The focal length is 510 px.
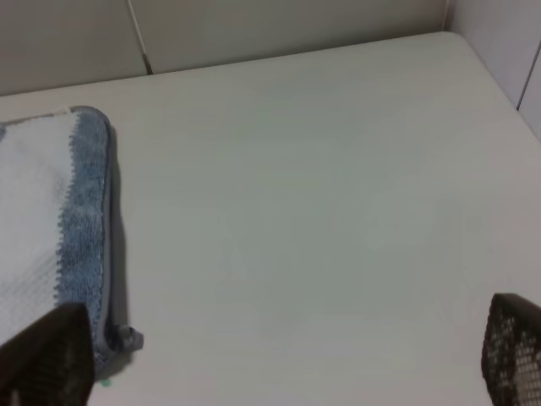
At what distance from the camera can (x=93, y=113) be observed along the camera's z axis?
0.611 meters

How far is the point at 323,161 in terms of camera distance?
556mm

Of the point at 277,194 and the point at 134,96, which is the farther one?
the point at 134,96

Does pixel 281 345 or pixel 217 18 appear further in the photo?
pixel 217 18

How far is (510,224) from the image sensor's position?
0.483 meters

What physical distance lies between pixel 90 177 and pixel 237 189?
15.4 cm

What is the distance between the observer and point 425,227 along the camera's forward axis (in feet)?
1.599

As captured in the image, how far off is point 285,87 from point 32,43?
1.027ft

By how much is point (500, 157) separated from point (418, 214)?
0.120 metres

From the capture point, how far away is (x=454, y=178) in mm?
527

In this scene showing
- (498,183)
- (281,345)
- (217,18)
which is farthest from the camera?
(217,18)

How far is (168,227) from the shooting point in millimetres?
509

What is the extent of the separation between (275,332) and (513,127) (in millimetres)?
354

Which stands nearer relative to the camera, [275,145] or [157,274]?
[157,274]

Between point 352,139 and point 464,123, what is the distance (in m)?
0.127

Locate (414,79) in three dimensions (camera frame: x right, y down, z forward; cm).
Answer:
(17.4, -15.2, 63.9)

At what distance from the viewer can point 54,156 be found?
574 millimetres

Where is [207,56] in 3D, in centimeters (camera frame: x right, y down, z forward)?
(-8.7, -19.4, 68.1)

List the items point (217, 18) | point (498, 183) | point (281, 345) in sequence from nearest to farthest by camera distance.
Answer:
1. point (281, 345)
2. point (498, 183)
3. point (217, 18)

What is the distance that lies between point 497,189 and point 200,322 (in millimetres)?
314

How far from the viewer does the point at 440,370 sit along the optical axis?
0.397 metres

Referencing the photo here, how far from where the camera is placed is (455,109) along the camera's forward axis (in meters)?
0.598

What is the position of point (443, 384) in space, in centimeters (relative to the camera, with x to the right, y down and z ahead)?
(12.7, 13.6, 39.0)
